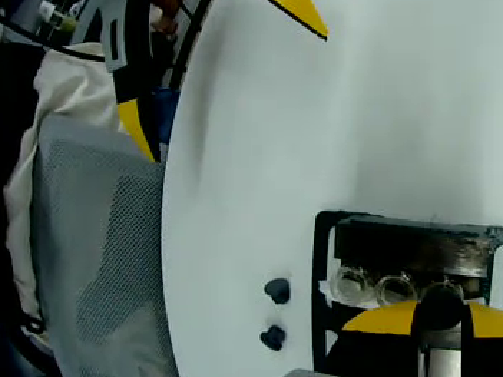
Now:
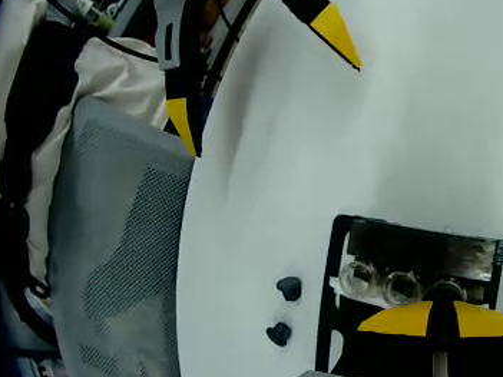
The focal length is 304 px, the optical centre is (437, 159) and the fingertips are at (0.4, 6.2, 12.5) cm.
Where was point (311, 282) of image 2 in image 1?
[300, 283]
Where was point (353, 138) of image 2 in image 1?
[325, 122]
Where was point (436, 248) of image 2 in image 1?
[424, 244]
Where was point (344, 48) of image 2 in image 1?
[307, 15]
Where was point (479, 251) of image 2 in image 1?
[472, 247]
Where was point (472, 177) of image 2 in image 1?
[454, 159]
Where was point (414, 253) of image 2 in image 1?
[400, 253]
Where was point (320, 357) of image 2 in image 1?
[317, 360]
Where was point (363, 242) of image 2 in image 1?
[349, 243]
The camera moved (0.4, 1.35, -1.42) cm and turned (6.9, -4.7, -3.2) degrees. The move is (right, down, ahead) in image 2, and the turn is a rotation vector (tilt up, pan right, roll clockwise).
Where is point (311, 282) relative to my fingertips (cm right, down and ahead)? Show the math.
In image 1: (300, 283)
Lens distortion: large, but it has little effect on this depth
Without the rotation = (300, 283) rotated by (-6.9, 4.7, 3.2) degrees = (314, 315)
Disparity in y = 315 - 282 = 33 px
Pixels from centre = 315 - 159 = 156 px
Depth = (focal length * move down - pixels from centre * move ahead) / disparity = (304 * 1.35 - 156 * (-1.42)) / 33 = (410.4 - (-221.52)) / 33 = 631.92 / 33 = 19.1 cm
Right of the camera ~ -9.0 cm
Down from the camera ~ 8.8 cm
From the fingertips = (right, down, depth) - fingertips = (-9.0, 8.8, 19.1) - (0.4, 6.2, 12.5) = (-9.4, 2.6, 6.6) cm
Between the fingers? no
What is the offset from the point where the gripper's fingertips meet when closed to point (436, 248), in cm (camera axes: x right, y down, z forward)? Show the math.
In image 1: (424, 244)
Lens distortion: small
Without the rotation = (424, 244) rotated by (-6.9, 4.7, 3.2) degrees = (443, 285)
Disparity in y = 285 - 248 = 37 px
Pixels from centre = 285 - 159 = 126 px
Depth = (focal length * move down - pixels from centre * move ahead) / disparity = (304 * 1.35 - 126 * (-1.42)) / 37 = (410.4 - (-178.92)) / 37 = 589.32 / 37 = 15.9 cm
Right of the camera ~ 0.0 cm
Down from the camera ~ 4.8 cm
From the fingertips = (right, down, depth) - fingertips = (0.0, 4.8, 15.9) - (0.4, 6.2, 12.5) = (-0.4, -1.4, 3.4) cm
Between the fingers? no
